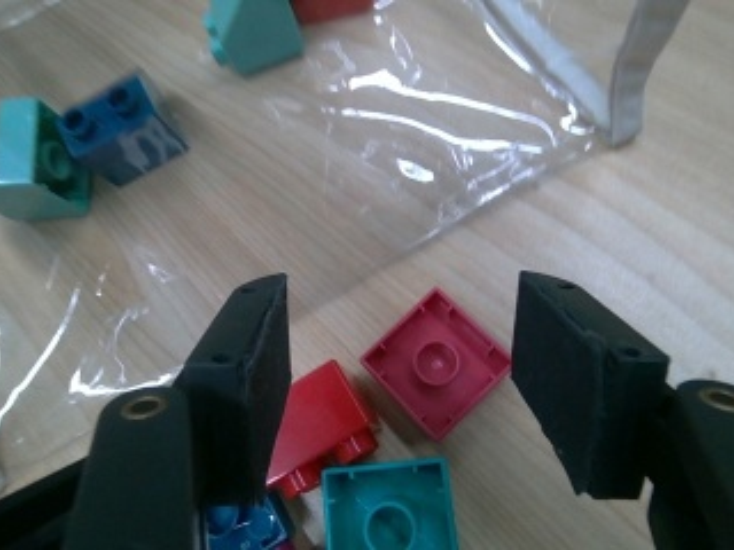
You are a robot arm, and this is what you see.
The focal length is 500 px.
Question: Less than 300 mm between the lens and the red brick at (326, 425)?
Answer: Yes

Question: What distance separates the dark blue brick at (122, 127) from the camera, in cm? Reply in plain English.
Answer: The dark blue brick at (122, 127) is at a depth of 17 cm.

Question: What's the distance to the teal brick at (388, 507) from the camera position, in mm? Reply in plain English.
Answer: The estimated depth of the teal brick at (388, 507) from the camera is 124 mm.

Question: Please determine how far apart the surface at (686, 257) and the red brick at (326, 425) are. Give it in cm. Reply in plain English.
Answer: The segment joining the surface at (686, 257) and the red brick at (326, 425) has a length of 12 cm.

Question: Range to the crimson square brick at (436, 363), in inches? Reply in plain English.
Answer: The crimson square brick at (436, 363) has a depth from the camera of 6 in.

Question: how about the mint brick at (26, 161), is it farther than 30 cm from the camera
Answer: No

